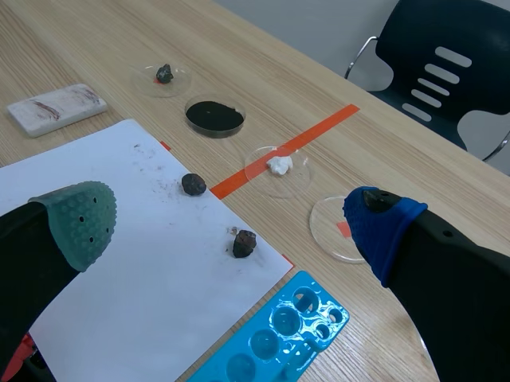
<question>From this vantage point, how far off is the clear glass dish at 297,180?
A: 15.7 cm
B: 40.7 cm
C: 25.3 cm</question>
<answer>B</answer>
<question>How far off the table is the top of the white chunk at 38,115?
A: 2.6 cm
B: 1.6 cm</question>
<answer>B</answer>
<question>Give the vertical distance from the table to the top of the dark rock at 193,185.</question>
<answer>2.0 cm</answer>
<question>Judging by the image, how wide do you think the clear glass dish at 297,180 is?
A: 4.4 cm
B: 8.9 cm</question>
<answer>B</answer>
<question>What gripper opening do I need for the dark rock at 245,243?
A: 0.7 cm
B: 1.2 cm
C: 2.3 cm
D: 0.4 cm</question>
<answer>C</answer>
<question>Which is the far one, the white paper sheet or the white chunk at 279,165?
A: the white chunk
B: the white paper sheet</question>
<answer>A</answer>
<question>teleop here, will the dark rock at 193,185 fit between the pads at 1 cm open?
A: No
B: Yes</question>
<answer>A</answer>
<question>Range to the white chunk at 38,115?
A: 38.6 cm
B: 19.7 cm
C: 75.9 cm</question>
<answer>A</answer>
